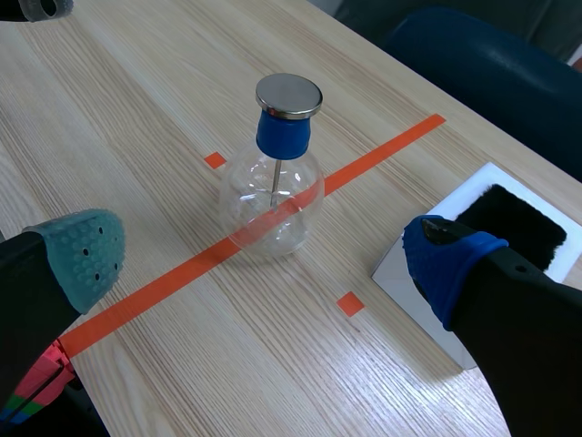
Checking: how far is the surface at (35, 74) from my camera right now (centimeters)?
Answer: Depth: 44.7cm.
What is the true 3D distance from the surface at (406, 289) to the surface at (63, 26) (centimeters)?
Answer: I get 59.2cm.
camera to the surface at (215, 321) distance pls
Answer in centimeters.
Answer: It's 30.2cm away.
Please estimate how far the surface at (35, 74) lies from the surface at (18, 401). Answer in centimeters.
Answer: Close to 39.3cm.
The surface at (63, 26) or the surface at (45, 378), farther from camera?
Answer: Probably the surface at (63, 26).
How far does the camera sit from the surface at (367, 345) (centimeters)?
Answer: Roughly 31.1cm from the viewpoint.
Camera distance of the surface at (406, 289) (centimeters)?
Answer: That's 31.8cm.
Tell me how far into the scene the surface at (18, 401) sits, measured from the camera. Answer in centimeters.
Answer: The depth is 25.1cm.
